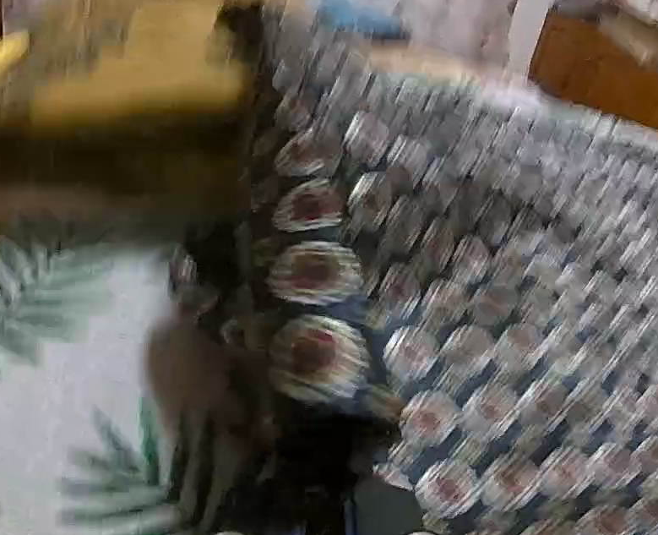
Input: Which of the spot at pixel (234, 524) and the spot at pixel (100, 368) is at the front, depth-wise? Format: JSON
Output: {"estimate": "spot at pixel (234, 524)"}
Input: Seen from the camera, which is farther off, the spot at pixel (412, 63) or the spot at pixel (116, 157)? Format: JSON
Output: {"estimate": "spot at pixel (412, 63)"}
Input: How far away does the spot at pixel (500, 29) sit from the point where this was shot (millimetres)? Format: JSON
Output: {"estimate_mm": 2064}
